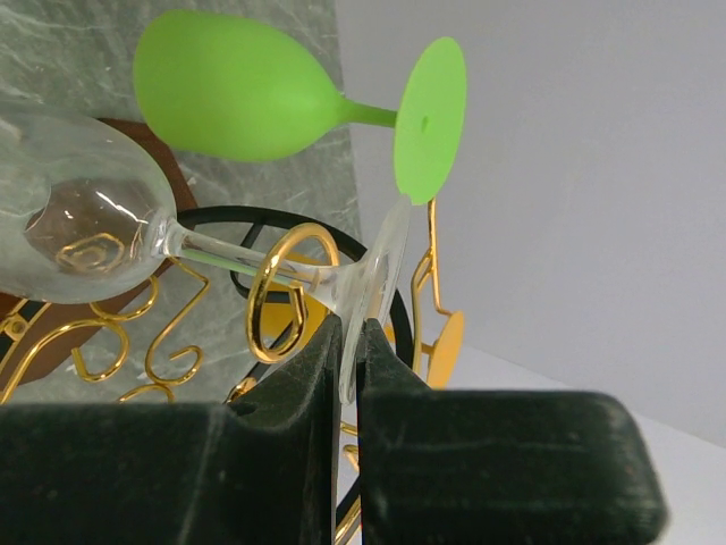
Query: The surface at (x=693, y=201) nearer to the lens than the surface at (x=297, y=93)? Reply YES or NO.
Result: NO
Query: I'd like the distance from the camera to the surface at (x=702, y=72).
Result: 365 mm
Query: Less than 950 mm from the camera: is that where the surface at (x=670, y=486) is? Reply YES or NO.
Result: YES
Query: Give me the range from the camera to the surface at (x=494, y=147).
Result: 512 mm
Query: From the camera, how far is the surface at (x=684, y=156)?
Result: 410 mm
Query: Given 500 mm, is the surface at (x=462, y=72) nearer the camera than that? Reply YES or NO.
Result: YES
